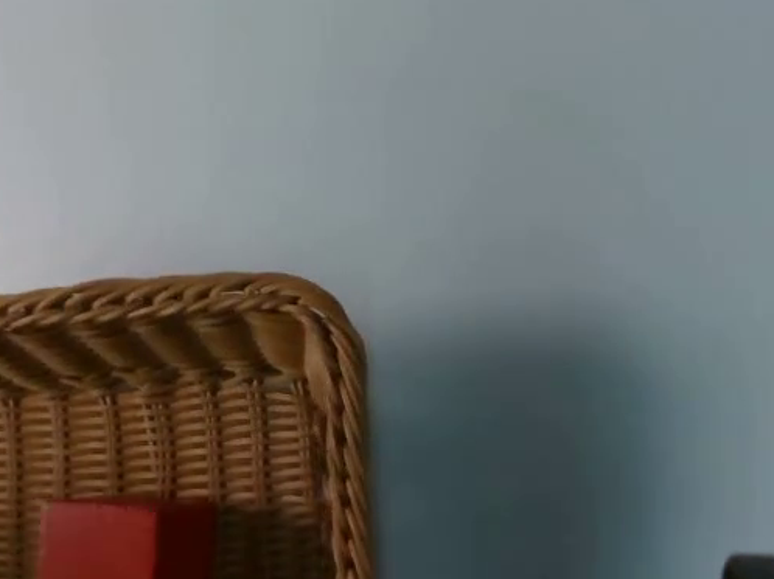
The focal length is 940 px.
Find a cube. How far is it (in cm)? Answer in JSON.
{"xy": [126, 565], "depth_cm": 36.1}
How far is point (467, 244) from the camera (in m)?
0.445
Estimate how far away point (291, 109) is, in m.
0.471
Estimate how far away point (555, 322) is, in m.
0.432
